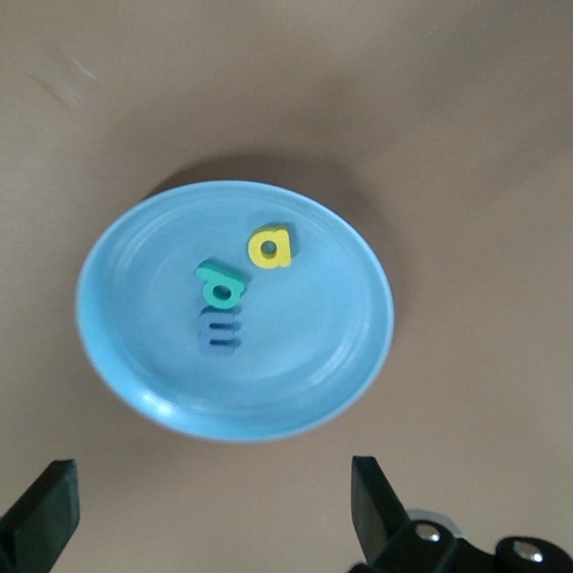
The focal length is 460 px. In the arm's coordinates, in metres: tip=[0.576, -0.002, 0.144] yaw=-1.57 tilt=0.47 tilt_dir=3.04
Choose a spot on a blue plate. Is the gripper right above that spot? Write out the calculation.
Blue plate: at (338, 346)
Where the gripper would land: (241, 265)
Error right in the picture ≈ 0.066 m
Error up in the picture ≈ -0.060 m
Picture right, in the arm's axes = (cos(yaw), sin(yaw)) = (cos(-1.57), sin(-1.57)) = (0.001, -1.000)
Picture up, in the arm's axes = (-sin(yaw), cos(yaw)) = (1.000, 0.001)
Move = error right × picture right + error up × picture up = 0.066 × (0.001, -1.000) + (-0.060) × (1.000, 0.001) = (-0.060, -0.066) m
Target = tip + move = (0.576, -0.002) + (-0.060, -0.066) = (0.516, -0.068) m
Distance to move = √((-0.060)² + (-0.066)²) = 0.089 m
Lined up (within 0.02 m)? 0.089 ≥ 0.02, so no
